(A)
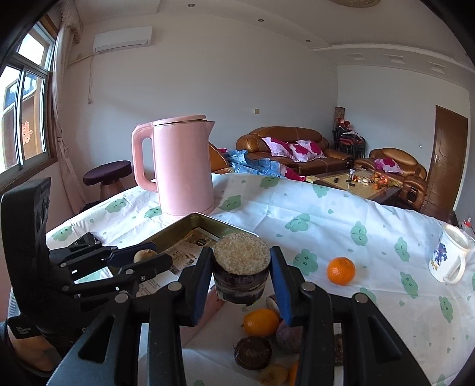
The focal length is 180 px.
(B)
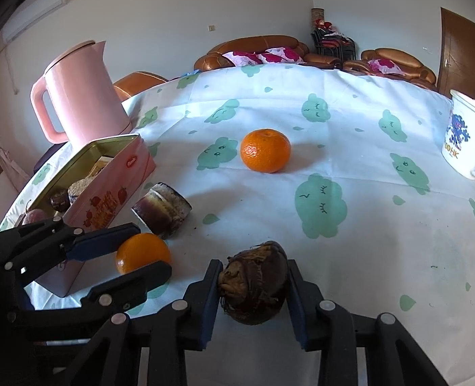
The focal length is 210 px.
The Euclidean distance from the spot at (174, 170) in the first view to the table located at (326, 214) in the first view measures 35.3 cm.
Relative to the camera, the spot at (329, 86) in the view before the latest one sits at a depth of 331.5 cm.
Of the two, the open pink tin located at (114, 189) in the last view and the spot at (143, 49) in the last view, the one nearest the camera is the open pink tin located at (114, 189) in the last view.
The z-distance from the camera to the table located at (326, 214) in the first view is 38.9 cm.
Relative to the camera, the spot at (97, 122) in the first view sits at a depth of 159.1 cm.
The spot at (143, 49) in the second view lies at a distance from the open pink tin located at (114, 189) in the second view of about 253.9 cm.
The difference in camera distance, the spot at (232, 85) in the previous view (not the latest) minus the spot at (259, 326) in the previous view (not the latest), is 218.6 cm.
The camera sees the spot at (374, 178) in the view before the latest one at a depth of 165.7 cm.
